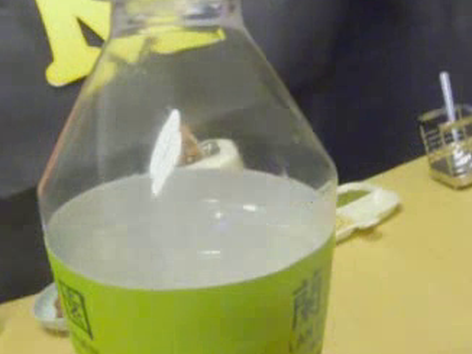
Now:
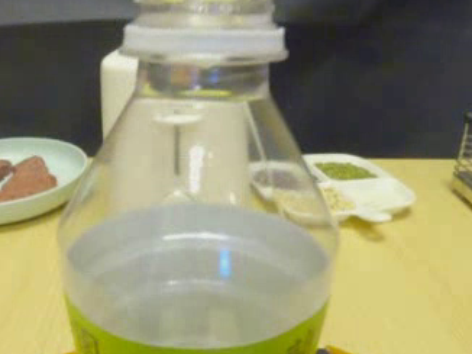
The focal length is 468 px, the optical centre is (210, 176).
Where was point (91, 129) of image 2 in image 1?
hidden
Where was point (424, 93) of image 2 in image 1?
[400, 107]
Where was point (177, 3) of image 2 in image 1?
moved
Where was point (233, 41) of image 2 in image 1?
moved
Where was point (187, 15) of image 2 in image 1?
moved
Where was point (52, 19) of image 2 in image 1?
hidden
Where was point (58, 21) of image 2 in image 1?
hidden
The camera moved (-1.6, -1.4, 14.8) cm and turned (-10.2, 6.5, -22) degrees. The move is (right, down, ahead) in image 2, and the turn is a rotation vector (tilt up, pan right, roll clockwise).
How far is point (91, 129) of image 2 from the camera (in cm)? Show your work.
Same point in image 1: hidden, so can't triangulate
Estimated depth: about 61.2 cm
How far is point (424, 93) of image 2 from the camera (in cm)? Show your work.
Same point in image 1: (400, 107)
Lens distortion: too large to triangulate
Estimated depth: about 64.9 cm
